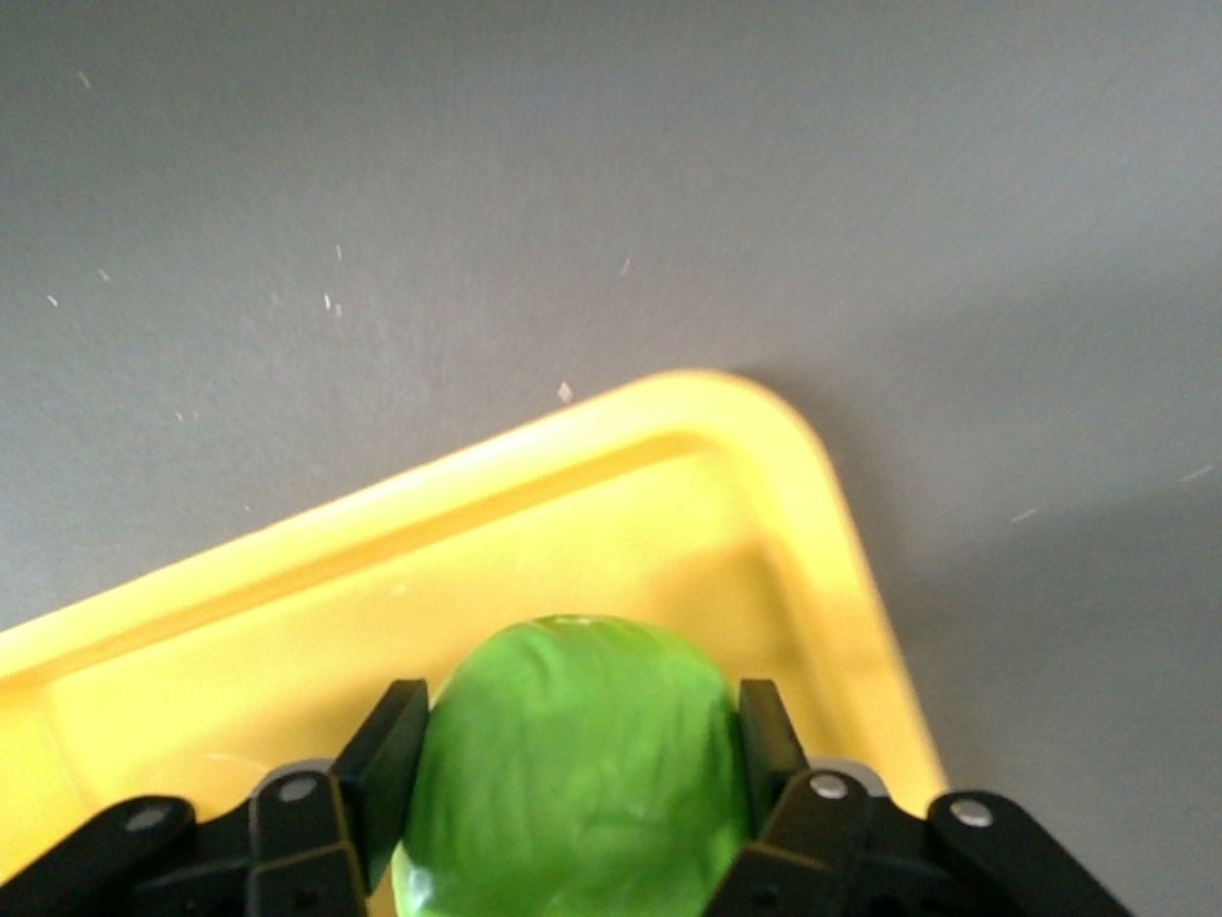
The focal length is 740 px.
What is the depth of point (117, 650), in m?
0.26
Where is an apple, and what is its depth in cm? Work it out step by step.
Location: (568, 772)
Endpoints: (421, 766), (743, 766)
Apparent size = 743 - 421 = 322 px
Physical size: about 6.0 cm
Distance from the camera = focal length * physical size / apparent size = 740 * 6.0 / 322 = 13.8 cm
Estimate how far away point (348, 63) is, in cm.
21.7
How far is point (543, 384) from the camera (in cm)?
22.4
